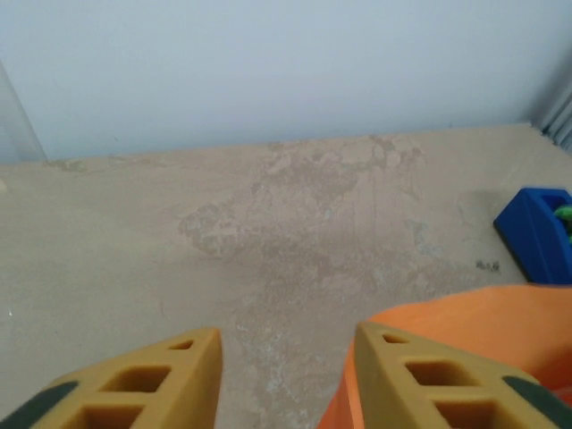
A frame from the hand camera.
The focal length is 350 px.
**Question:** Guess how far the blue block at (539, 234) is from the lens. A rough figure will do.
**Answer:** ~38 centimetres.

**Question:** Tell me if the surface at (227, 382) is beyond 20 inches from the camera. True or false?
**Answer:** False.

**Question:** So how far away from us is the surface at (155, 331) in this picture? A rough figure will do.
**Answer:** ~31 centimetres.

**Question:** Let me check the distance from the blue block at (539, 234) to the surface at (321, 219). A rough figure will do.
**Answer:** ~24 centimetres.

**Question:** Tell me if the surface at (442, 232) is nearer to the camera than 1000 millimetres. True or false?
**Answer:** True.

